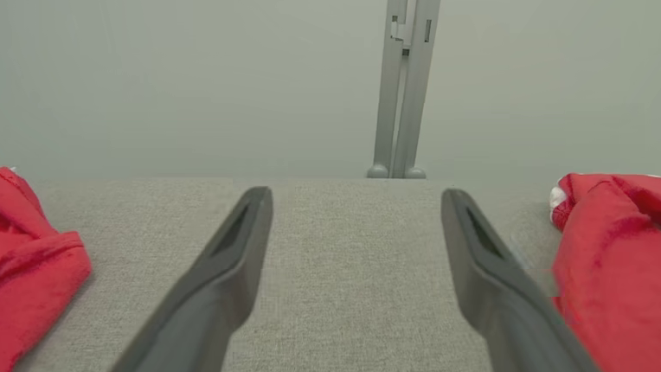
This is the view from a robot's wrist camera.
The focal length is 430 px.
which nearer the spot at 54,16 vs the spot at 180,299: spot at 180,299
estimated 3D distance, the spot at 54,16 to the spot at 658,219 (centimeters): 78.6
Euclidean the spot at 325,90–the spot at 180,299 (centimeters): 66.5
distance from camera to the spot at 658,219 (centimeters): 29.4
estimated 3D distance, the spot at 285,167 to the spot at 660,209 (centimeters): 58.0
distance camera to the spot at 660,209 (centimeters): 28.7
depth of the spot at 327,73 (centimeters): 69.6
